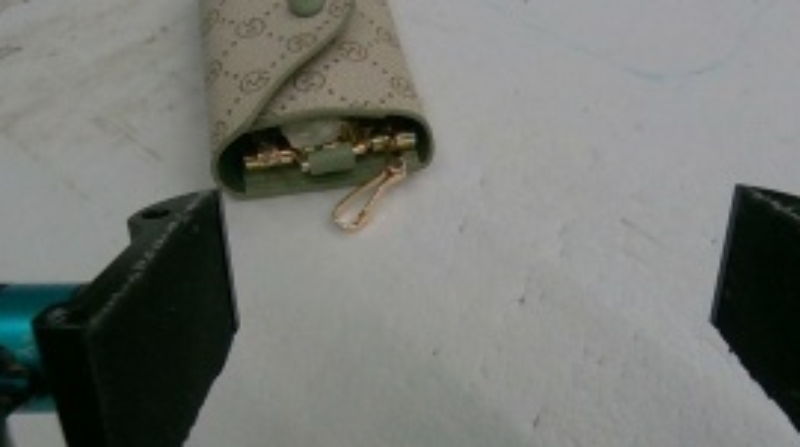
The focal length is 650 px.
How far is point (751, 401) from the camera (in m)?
0.156
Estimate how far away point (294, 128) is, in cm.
17.5
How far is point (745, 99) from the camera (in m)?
0.225
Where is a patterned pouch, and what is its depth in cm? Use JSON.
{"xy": [315, 111], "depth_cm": 17.0}
